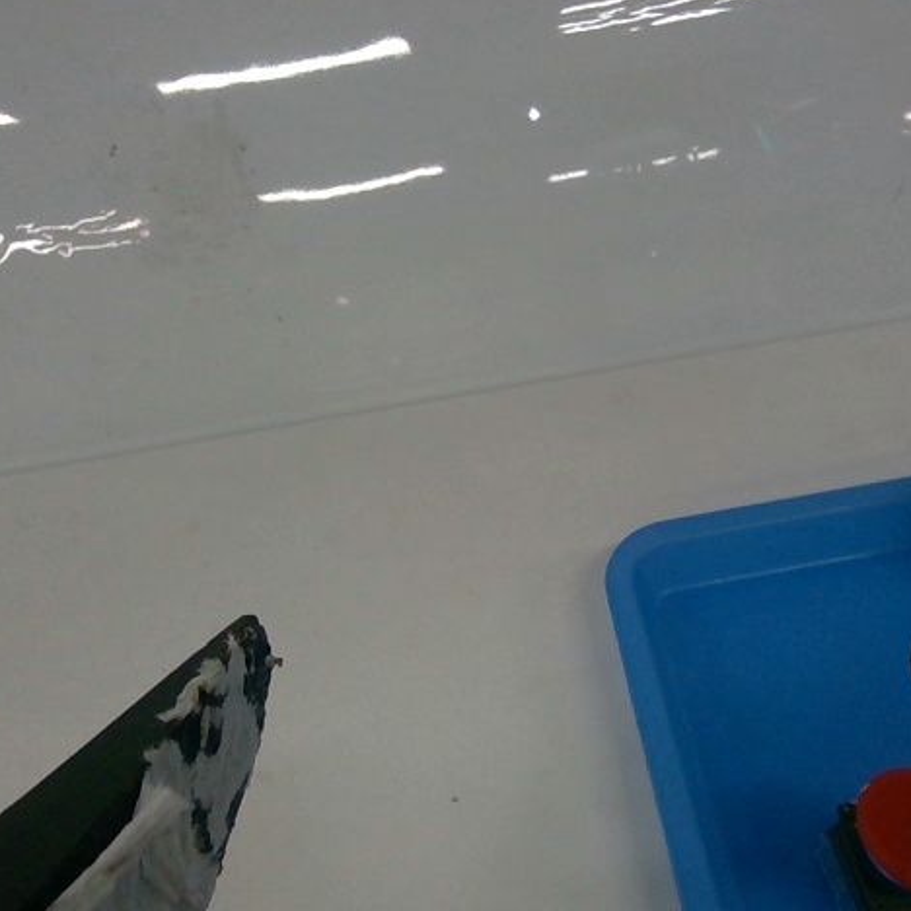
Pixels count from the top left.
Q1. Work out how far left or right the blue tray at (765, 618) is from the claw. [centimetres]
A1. 10.7 cm right

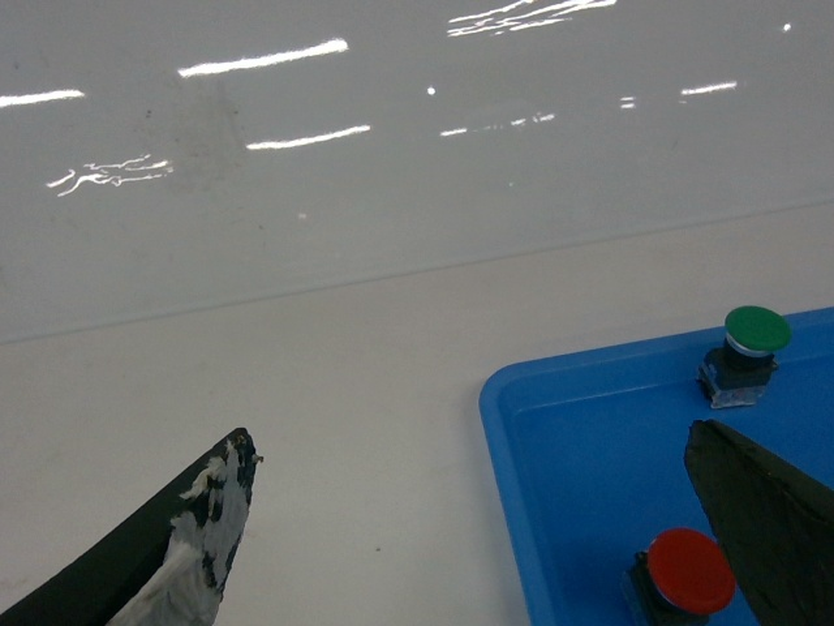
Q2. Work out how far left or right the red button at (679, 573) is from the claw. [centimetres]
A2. 10.7 cm right

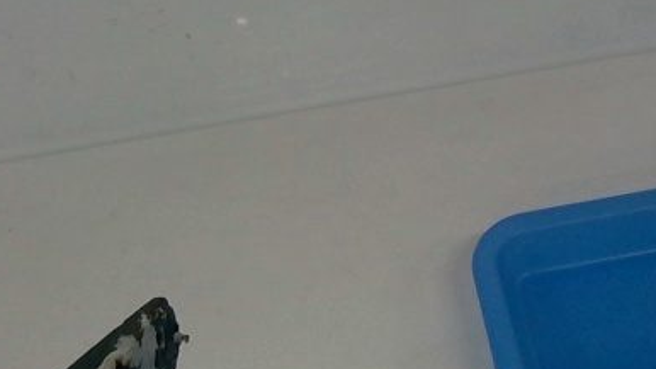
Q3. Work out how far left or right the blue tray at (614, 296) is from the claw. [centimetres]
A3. 10.9 cm right

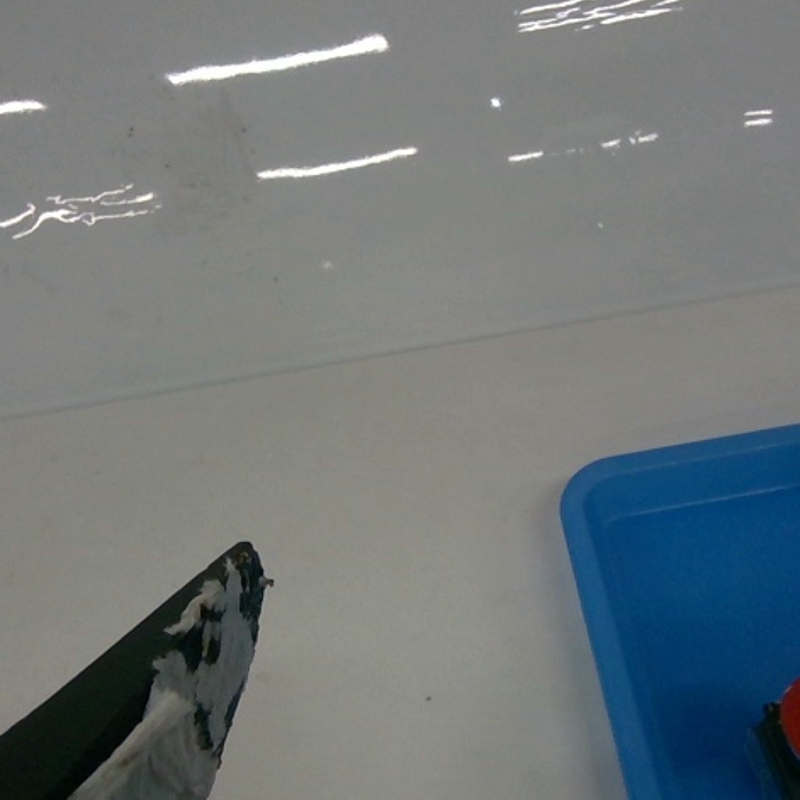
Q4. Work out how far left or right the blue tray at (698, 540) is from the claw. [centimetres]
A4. 10.8 cm right

